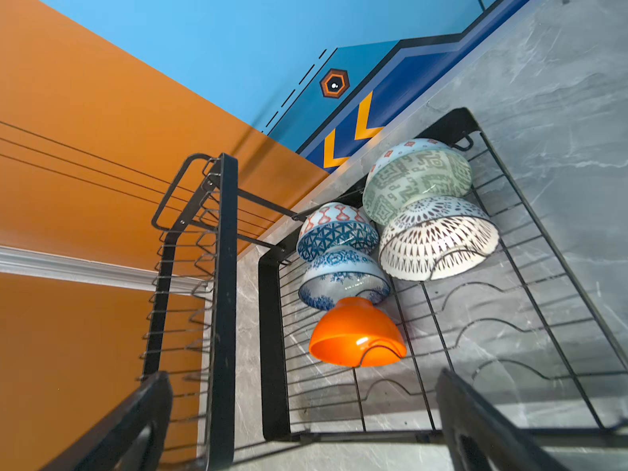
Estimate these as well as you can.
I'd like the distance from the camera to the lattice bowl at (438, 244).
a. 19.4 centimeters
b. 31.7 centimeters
b.
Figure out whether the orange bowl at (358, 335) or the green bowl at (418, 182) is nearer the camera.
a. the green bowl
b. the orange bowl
b.
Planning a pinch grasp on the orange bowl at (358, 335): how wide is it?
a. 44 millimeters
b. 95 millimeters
b.
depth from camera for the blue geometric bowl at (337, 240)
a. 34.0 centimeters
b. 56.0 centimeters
a.
